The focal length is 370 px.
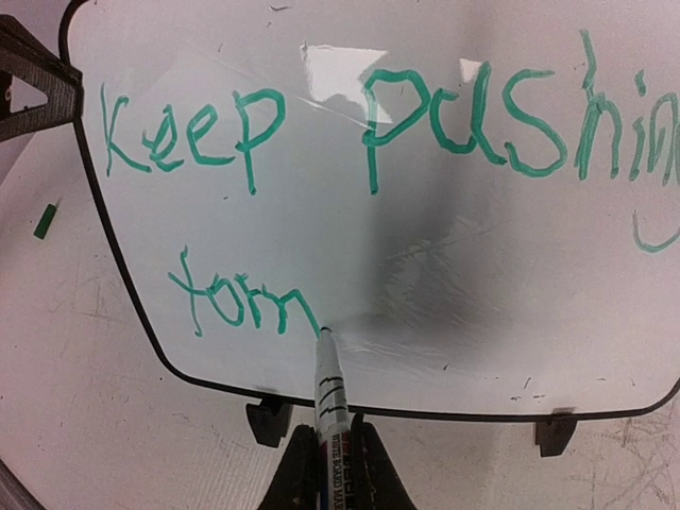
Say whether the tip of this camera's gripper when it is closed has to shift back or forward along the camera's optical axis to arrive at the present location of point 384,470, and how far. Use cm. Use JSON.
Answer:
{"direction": "back", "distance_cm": 2.6}

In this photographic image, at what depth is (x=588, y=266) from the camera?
110 millimetres

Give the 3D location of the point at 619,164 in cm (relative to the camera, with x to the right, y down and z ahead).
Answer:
(9.3, -3.0, 9.0)

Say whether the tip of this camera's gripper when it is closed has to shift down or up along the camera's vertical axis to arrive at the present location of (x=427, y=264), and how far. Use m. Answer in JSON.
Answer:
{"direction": "up", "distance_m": 0.048}

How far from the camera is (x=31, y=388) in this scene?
24.0 centimetres

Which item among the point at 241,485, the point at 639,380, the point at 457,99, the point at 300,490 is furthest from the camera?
the point at 241,485

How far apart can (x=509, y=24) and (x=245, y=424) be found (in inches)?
9.21

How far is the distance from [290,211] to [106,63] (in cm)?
9.5

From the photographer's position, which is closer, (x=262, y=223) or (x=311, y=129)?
(x=311, y=129)

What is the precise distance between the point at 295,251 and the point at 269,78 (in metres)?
0.062

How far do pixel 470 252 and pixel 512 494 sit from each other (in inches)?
6.03

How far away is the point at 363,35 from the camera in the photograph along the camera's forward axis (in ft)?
0.301

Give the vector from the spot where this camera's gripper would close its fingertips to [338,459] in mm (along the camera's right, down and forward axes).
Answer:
(-1, -5, -20)

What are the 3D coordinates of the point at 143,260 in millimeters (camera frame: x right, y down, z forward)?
(-88, 2, 156)

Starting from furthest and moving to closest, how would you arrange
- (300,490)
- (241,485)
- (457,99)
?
(241,485) > (457,99) > (300,490)

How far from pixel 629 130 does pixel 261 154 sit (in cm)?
12.2

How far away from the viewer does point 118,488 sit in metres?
0.194

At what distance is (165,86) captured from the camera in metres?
0.112

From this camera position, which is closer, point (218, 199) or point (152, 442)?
point (218, 199)

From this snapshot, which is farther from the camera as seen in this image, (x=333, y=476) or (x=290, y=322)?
(x=290, y=322)

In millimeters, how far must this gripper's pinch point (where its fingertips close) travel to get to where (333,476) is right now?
27

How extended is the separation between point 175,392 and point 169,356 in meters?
0.049

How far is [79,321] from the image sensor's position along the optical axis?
261mm

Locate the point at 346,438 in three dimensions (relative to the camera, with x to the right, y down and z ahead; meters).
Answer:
(0.004, 0.045, 0.083)

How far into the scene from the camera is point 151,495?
0.190m

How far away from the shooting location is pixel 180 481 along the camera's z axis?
193 millimetres

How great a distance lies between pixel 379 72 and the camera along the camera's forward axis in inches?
3.81
